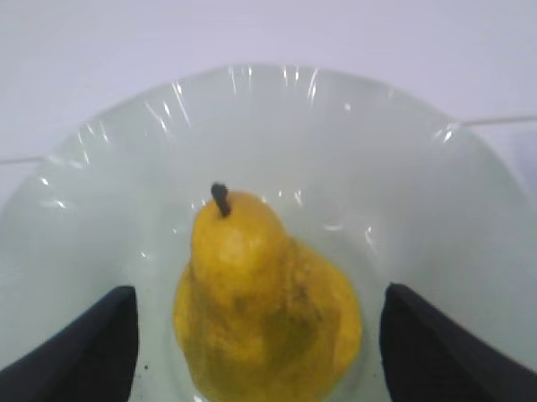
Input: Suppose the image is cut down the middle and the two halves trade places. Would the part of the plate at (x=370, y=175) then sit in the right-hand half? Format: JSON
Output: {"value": "no"}
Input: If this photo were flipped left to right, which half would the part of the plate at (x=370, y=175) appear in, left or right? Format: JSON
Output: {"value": "left"}
